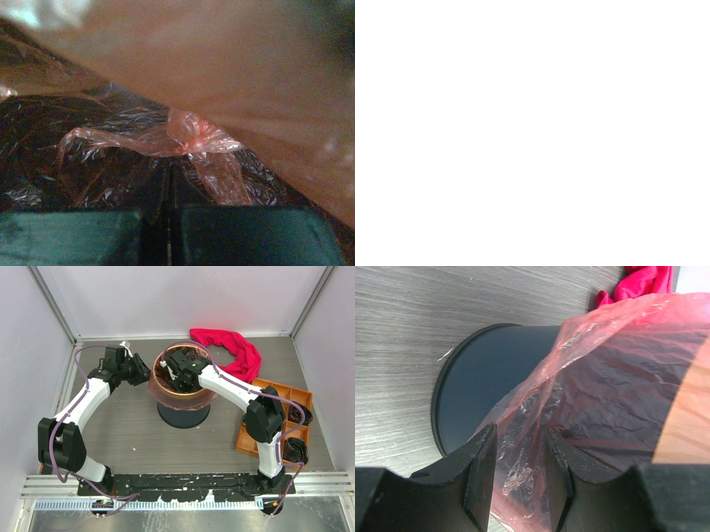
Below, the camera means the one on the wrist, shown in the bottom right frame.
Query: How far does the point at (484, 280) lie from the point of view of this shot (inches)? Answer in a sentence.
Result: The distance between the lens and the point at (484, 280) is 11.6 in.
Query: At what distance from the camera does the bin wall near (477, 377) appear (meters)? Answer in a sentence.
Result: In this image, the depth of the bin wall near (477, 377) is roughly 0.239 m.
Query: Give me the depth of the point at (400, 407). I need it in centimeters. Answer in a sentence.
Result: The point at (400, 407) lies at roughly 25.5 cm from the camera.
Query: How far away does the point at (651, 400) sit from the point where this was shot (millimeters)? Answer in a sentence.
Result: Relative to the camera, the point at (651, 400) sits at a depth of 118 mm.
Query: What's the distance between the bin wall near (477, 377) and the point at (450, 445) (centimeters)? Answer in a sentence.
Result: Going straight from the bin wall near (477, 377) to the point at (450, 445) covers 9.0 cm.
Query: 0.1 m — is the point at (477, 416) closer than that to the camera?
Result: no
